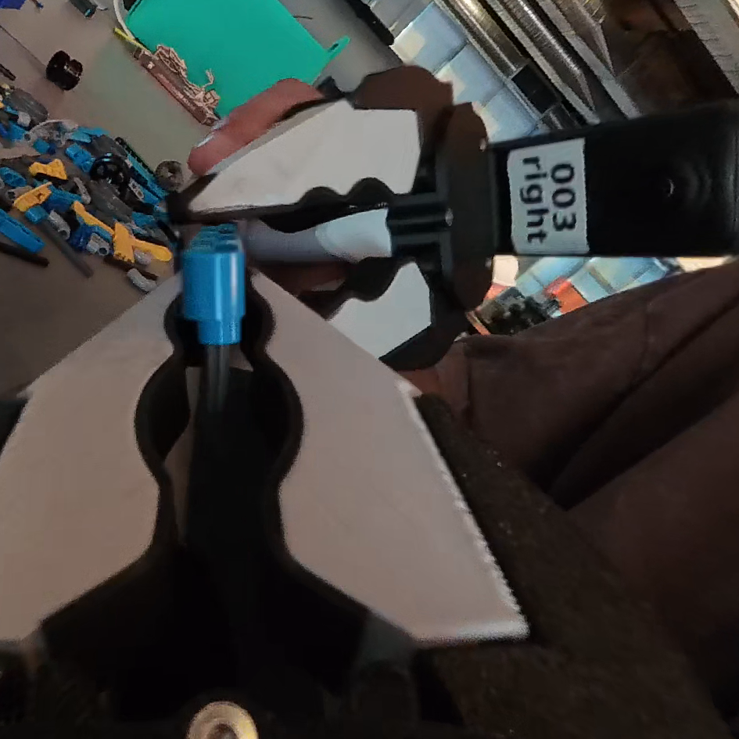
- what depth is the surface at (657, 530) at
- ~339mm
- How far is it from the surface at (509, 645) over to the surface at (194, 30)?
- ~1466mm
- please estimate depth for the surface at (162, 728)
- ~53mm
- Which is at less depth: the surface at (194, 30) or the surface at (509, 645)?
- the surface at (509, 645)
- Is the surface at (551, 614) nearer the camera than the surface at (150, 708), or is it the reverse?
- the surface at (551, 614)
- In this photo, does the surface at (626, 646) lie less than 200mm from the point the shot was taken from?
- yes
